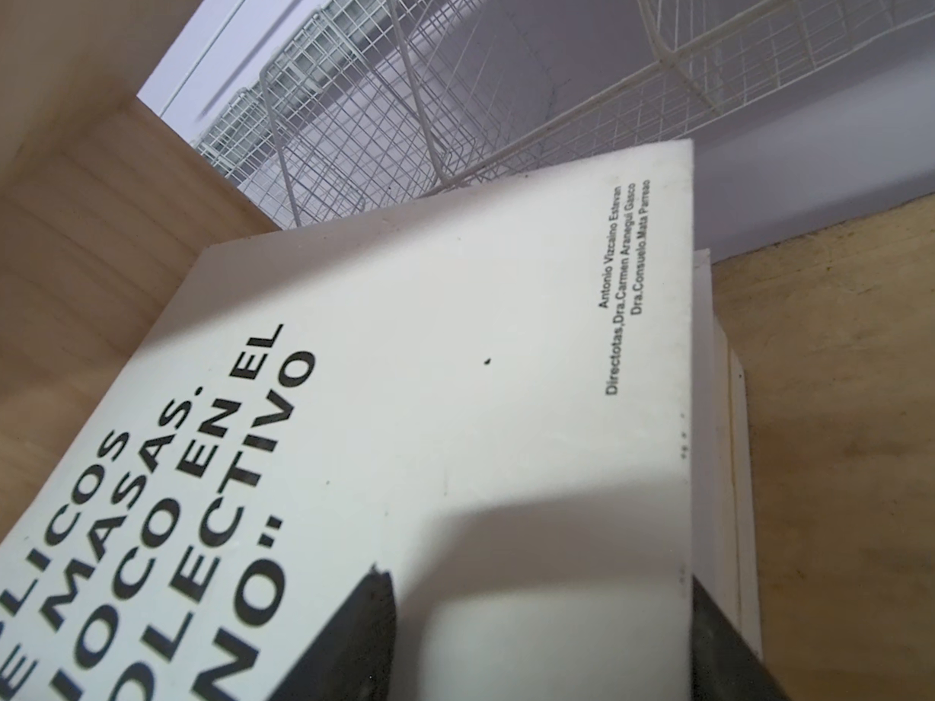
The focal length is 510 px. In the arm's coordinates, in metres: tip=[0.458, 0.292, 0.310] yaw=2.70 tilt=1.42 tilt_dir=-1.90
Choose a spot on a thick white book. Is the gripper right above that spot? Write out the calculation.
Thick white book: pixel (397, 393)
Going straight down, the gripper lands at: (519, 601)
Error right in the image ~ -0.025 m
Error up in the image ~ 0.048 m
Image right, in the arm's axes = (cos(yaw), sin(yaw)) = (cos(2.70), sin(2.70)) = (-0.904, 0.427)
Image up, in the arm's axes = (-sin(yaw), cos(yaw)) = (-0.427, -0.904)
Move = error right * image right + error up * image up = -0.025 * (-0.904, 0.427) + 0.048 * (-0.427, -0.904) = (0.002, -0.054) m
Goal = tip + move = (0.458, 0.292) + (0.002, -0.054) = (0.460, 0.238) m
Distance to move = sqrt(0.002**2 + (-0.054)**2) = 0.054 m
Lined up (within 0.02 m)? 0.054 >= 0.02, so no
